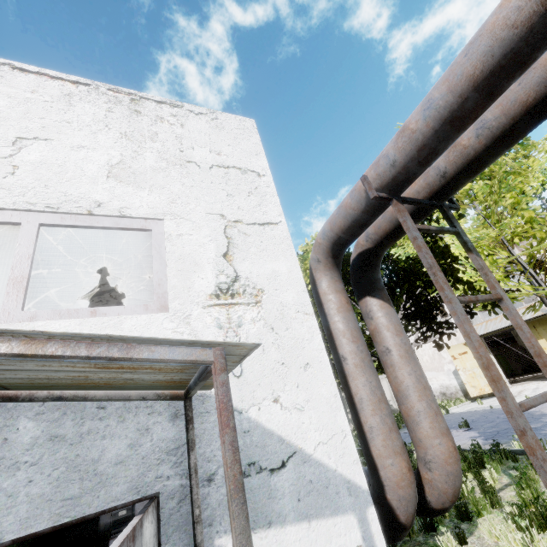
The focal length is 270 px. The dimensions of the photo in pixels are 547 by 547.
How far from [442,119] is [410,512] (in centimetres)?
467

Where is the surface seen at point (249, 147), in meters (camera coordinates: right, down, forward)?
(-0.44, -2.35, 5.11)

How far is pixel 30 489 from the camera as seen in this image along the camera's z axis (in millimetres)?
2002

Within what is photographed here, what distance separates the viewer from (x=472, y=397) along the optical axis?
74.9ft

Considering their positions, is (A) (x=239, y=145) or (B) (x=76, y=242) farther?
(B) (x=76, y=242)

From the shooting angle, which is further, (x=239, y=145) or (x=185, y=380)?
(x=239, y=145)

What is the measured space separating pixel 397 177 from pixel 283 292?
6.73ft

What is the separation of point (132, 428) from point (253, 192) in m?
3.54

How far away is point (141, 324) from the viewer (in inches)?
112

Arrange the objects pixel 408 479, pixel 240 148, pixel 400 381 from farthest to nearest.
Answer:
pixel 240 148 → pixel 400 381 → pixel 408 479

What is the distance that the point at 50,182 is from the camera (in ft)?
10.8

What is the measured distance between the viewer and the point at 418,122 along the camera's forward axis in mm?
3002

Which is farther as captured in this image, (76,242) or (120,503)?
(76,242)

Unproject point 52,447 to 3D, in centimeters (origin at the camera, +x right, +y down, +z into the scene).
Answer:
(-174, 137, 215)

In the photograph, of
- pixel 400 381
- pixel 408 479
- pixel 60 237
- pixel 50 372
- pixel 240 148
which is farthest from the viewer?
pixel 60 237

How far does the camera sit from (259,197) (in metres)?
4.51

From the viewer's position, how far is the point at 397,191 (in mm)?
3572

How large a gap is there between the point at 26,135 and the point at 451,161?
5520 millimetres

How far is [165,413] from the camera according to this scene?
254 centimetres

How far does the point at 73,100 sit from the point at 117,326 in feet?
12.0

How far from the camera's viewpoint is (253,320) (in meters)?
3.35

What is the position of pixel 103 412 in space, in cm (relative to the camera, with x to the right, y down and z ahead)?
(-148, 121, 238)

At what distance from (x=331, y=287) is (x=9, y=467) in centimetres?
415
